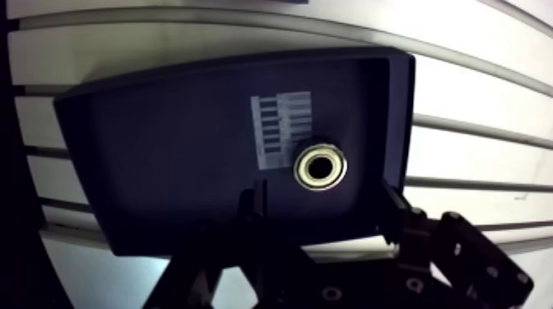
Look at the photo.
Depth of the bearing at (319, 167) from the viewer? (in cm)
About 20.2 centimetres.

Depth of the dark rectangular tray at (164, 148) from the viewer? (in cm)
About 20.1 centimetres.

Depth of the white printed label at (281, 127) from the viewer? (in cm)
About 19.5 centimetres.

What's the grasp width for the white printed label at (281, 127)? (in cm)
Probably around 3.5 centimetres.

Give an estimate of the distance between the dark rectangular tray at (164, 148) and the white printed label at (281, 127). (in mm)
77 millimetres or so.

